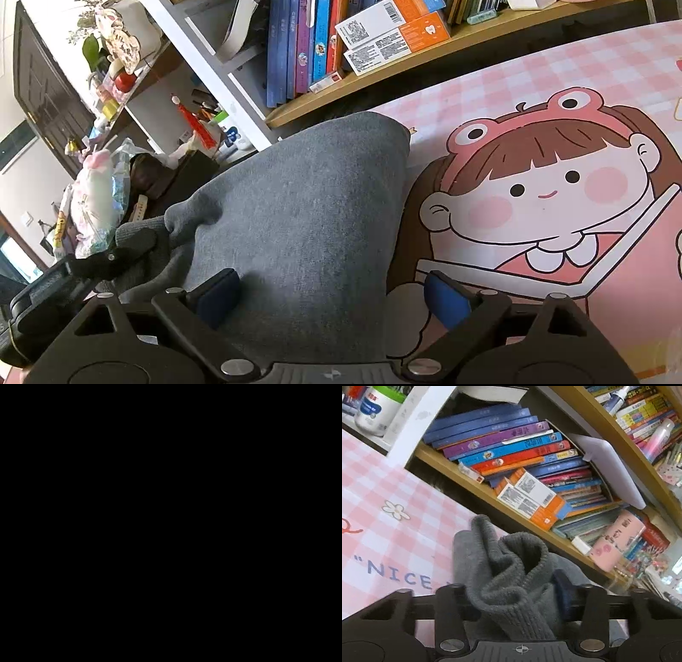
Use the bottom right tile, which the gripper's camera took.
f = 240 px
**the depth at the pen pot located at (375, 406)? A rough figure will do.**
38 centimeters

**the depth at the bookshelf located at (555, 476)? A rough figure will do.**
55 centimeters

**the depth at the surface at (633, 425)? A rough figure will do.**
53 centimeters

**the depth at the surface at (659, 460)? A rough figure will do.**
61 centimeters

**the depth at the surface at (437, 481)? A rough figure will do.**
48 centimeters

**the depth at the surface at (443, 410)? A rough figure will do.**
45 centimeters

